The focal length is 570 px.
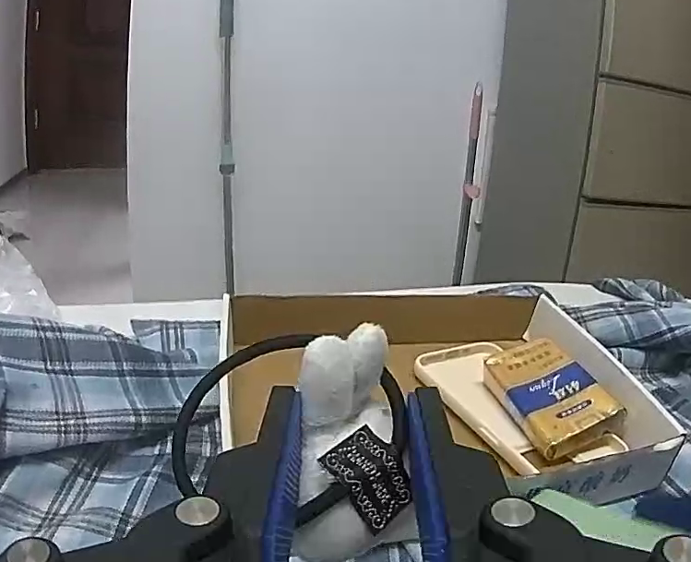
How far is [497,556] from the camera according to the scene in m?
0.07

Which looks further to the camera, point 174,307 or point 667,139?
point 667,139

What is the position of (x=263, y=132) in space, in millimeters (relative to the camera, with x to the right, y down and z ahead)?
(-204, -365, 1359)

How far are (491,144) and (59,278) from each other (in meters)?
1.83

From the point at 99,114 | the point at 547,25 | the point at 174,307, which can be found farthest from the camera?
the point at 99,114

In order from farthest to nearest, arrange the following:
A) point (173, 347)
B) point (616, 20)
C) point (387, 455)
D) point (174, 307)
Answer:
point (616, 20) → point (174, 307) → point (173, 347) → point (387, 455)

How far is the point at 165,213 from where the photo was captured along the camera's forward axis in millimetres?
1393

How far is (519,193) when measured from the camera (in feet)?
4.38

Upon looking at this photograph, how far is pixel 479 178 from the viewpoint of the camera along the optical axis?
1517 mm

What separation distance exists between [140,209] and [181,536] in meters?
1.41

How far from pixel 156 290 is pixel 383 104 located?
77.2 cm

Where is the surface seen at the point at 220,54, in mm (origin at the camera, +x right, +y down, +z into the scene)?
(-301, -540, 1263)

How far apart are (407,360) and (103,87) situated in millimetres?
3815

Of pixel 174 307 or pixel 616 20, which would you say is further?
pixel 616 20

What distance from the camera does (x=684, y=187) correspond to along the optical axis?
1082mm

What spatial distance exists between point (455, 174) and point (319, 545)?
4.816 feet

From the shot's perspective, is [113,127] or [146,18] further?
[113,127]

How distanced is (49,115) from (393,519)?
4.18 metres

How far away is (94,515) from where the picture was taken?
0.777 ft

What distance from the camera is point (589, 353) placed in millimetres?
360

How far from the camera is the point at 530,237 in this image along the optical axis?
4.251ft

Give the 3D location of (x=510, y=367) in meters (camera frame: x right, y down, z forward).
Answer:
(0.106, 0.057, 0.353)

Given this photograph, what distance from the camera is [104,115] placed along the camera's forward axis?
3589mm
